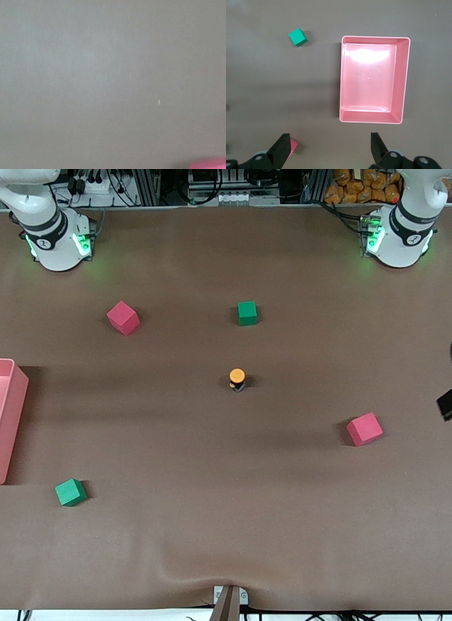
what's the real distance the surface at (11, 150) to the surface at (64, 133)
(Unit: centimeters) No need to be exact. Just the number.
10
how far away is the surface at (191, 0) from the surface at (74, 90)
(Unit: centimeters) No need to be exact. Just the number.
24
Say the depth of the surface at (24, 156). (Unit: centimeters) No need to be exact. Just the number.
60
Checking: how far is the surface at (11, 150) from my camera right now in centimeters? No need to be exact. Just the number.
60
